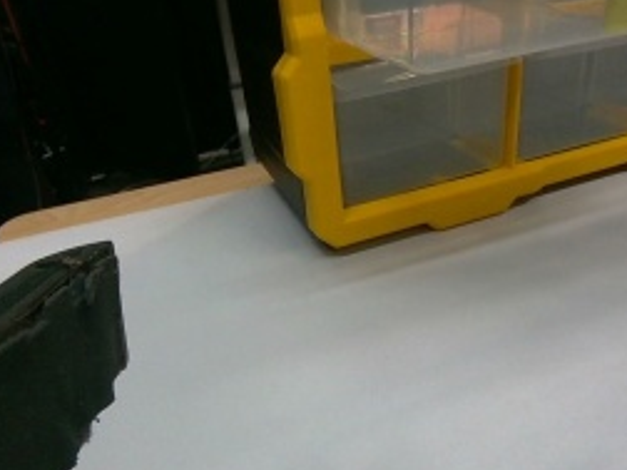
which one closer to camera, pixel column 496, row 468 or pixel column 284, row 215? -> Pixel column 496, row 468
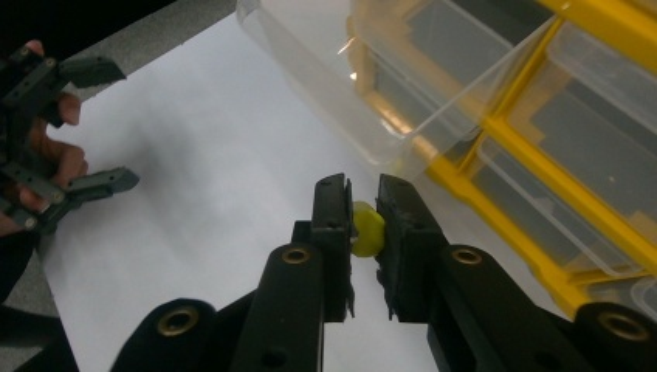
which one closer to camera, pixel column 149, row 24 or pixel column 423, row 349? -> Pixel column 423, row 349
